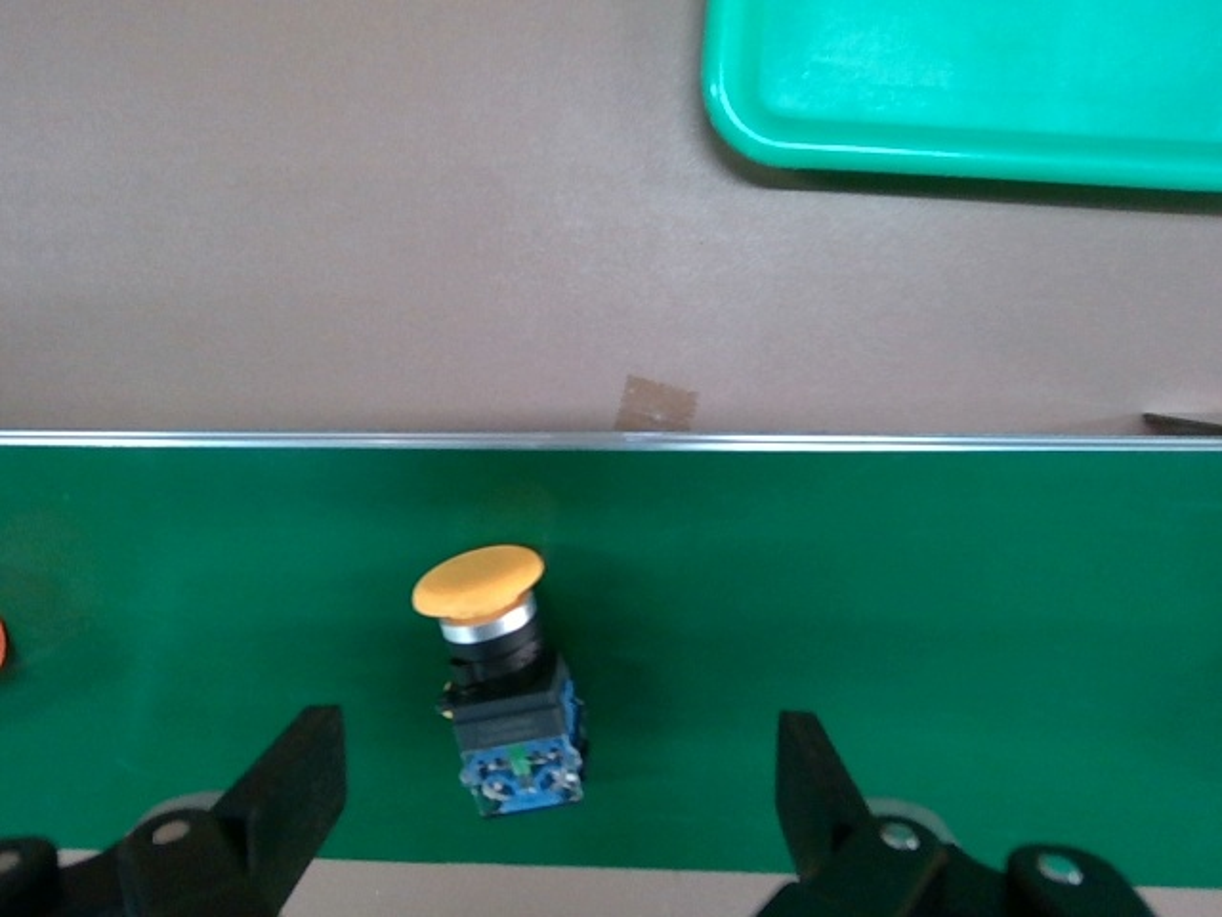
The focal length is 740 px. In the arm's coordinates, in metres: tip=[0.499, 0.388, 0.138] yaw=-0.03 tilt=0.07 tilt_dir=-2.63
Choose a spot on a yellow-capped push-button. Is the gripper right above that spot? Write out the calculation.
Yellow-capped push-button: at (501, 660)
Spot straight below the gripper: (594, 613)
Error right in the picture ≈ -0.023 m
Error up in the picture ≈ -0.001 m
Picture right, in the arm's axes = (cos(yaw), sin(yaw)) = (cos(-0.03), sin(-0.03)) = (1.000, -0.030)
Picture up, in the arm's axes = (-sin(yaw), cos(yaw)) = (0.030, 1.000)
Move = error right * picture right + error up * picture up = -0.023 * (1.000, -0.030) + (-0.001) * (0.030, 1.000) = (-0.023, 0.000) m
Goal = tip + move = (0.499, 0.388) + (-0.023, 0.000) = (0.476, 0.388) m
Distance to move = sqrt((-0.023)^2 + 0.000^2) = 0.023 m
Lined up (within 0.02 m)? 0.023 >= 0.02, so no
